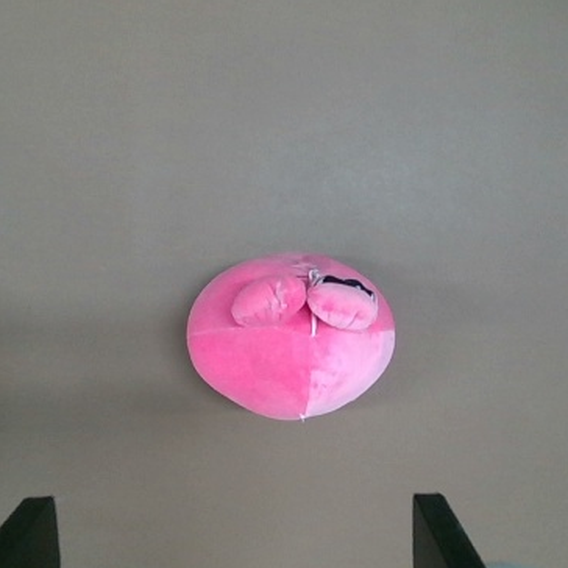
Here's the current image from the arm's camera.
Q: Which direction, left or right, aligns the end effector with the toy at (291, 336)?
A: right
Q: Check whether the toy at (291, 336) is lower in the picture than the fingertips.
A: No.
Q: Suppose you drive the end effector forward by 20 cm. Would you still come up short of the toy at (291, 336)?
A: Yes.
